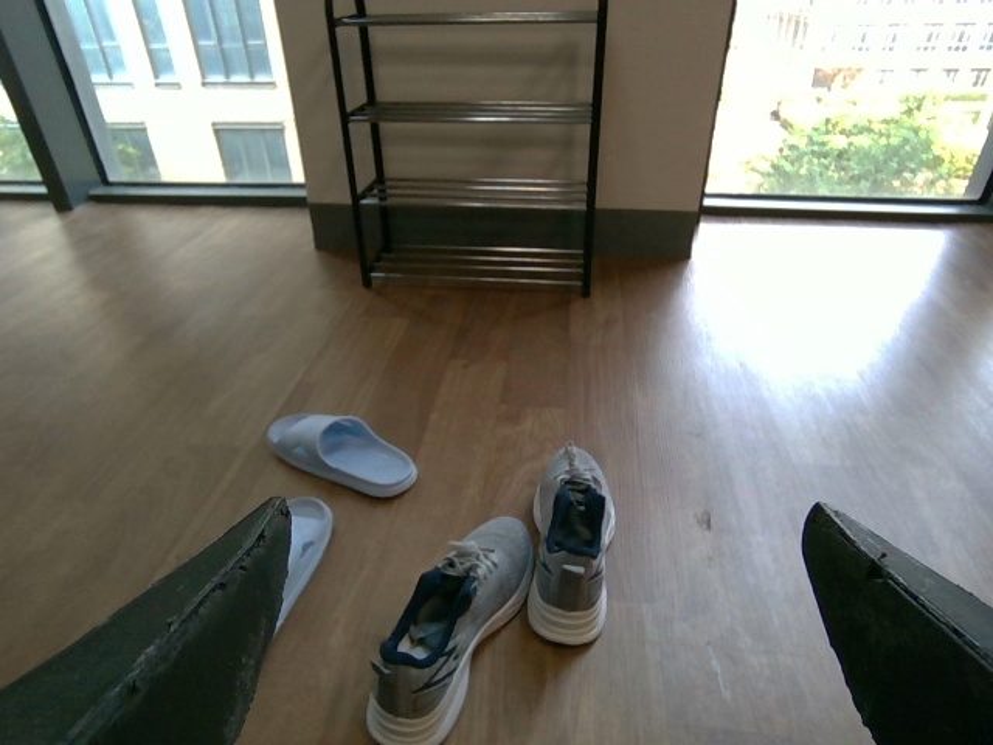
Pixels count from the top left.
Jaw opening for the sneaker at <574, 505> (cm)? 6.8cm, roughly.
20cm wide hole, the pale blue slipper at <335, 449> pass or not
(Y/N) Y.
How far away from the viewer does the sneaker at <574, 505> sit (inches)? 25.4in from the camera.
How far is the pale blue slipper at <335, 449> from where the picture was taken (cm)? Approximately 84.9cm.
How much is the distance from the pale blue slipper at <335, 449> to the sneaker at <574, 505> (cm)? Just about 36.7cm.
